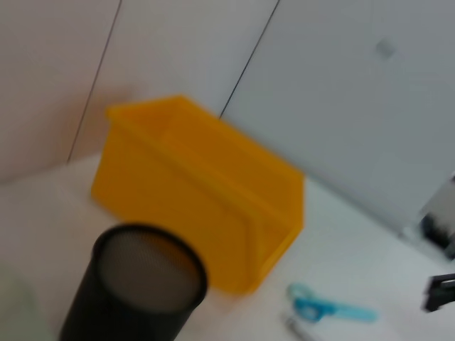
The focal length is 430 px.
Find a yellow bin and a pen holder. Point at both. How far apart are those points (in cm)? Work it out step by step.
Yellow bin: at (206, 185), depth ≈ 39.6 cm
Pen holder: at (138, 291), depth ≈ 29.7 cm
Offset across the image ≈ 8.2 cm
Depth offset = 39.6 - 29.7 = 9.9 cm
Distance = √(offset across the image² + depth offset²) = √(8.2² + 9.9²) = 12.9 cm
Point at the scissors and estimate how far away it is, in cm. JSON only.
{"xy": [327, 310], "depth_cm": 49.3}
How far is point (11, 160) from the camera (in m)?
0.44
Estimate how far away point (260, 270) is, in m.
0.40
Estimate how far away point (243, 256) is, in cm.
40.1
